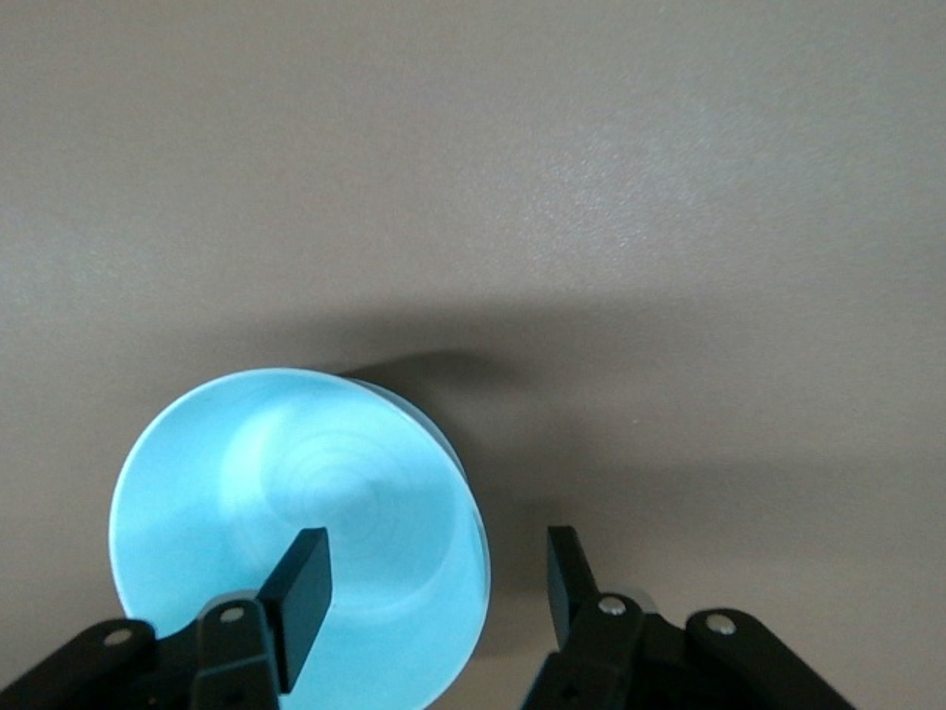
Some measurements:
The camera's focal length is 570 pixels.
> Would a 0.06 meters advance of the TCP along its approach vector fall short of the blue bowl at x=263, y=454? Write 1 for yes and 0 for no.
0
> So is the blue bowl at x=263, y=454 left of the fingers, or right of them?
Left.
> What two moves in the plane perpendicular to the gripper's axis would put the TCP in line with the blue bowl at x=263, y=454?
0.063 meters to the left, 0.022 meters up.
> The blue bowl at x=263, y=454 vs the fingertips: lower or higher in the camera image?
Higher.
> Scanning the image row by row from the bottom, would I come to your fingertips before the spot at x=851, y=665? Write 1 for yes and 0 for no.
0.
